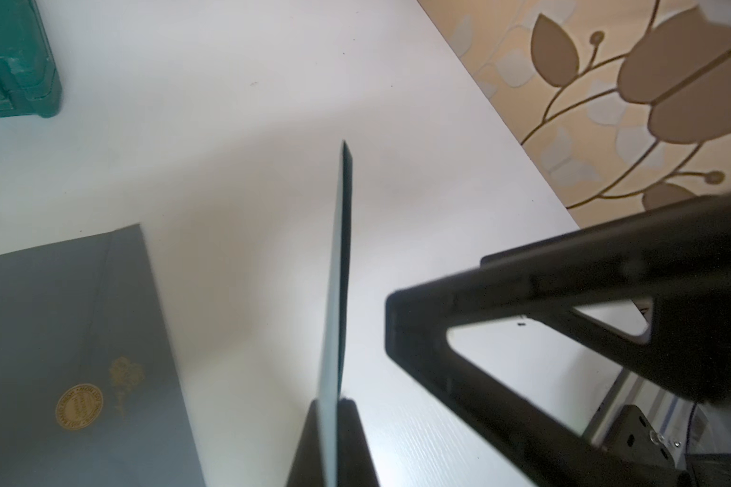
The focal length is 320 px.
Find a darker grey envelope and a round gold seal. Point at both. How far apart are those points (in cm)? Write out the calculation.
Darker grey envelope: pixel (58, 310), depth ≈ 21.9 cm
Round gold seal: pixel (81, 402), depth ≈ 20.5 cm
Difference across the image ≈ 5.9 cm
Depth difference = 21.9 - 20.5 = 1.4 cm
Total distance = sqrt(difference across the image^2 + depth difference^2) = sqrt(5.9^2 + 1.4^2) = 6.1 cm
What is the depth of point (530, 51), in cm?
51.6
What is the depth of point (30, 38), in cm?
23.2
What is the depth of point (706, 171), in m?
0.405
